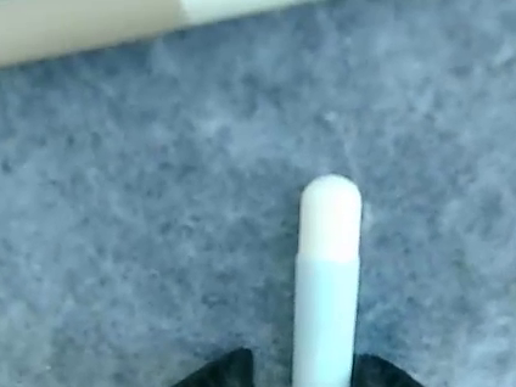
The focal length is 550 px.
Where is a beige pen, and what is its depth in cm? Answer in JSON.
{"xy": [49, 20], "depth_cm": 10.5}
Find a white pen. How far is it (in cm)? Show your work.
Pixel: (326, 299)
Edge pixels: (293, 363), (352, 367)
Size in pixels = √((352 - 293)² + (367 - 363)²) = 59 px
Real size ≈ 1.4 cm
Distance = focal length × real size / size in pixels = 550 × 1.4 / 59 = 13.1 cm
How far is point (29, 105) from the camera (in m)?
0.12
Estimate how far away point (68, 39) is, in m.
0.11
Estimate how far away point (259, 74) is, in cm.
11.3
